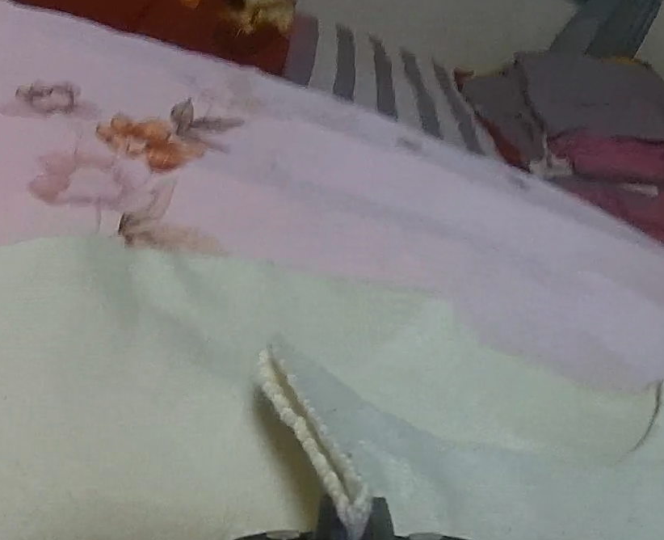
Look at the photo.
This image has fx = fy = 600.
Prompt: Work out how far pixel (661, 57) is from the camera's viewpoint.
Response: ~1691 mm

Prompt: How far into the scene is pixel (226, 432), counting from the camera?
Response: ~186 mm

Prompt: Check if pixel (376, 388) is closer to camera than pixel (321, 271). Reply YES or NO.
Response: YES

Prompt: Can you tell how far pixel (611, 20) is from the camera?
Response: ~1611 mm

Prompt: How far off is pixel (157, 62) from whoever took this picture?
Response: ~380 mm

